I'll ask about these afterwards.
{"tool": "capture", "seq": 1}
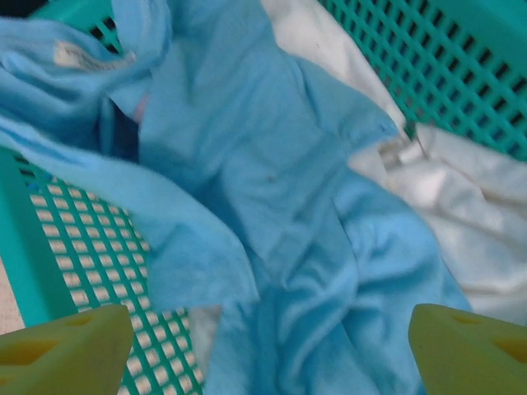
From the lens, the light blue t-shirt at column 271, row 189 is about 18.7 cm away.
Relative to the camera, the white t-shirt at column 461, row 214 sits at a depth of 17.3 cm.
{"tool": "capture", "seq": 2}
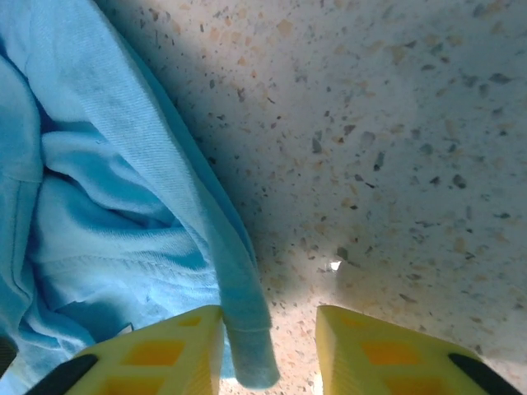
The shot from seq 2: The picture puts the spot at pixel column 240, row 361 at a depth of 9.1 cm.
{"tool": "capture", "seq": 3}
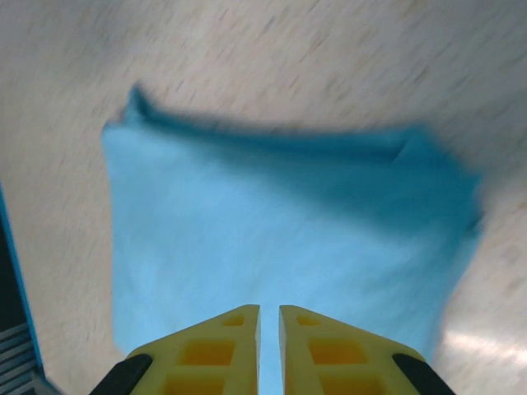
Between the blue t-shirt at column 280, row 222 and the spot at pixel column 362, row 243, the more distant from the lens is the blue t-shirt at column 280, row 222.
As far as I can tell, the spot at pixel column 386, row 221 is 12.2 cm from the camera.
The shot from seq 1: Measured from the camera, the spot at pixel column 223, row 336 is 17.1 cm away.
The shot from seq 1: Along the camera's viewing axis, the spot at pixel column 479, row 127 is 17.3 cm out.
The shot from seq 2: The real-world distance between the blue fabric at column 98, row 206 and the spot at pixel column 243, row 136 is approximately 6.2 cm.
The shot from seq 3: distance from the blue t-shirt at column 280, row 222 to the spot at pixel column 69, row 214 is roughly 29.1 cm
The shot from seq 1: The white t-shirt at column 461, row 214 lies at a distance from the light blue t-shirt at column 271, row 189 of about 10.4 cm.
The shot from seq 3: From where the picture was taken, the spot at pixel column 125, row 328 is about 26.2 cm away.
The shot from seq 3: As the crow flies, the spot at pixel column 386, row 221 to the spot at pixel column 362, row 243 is 1.3 cm.
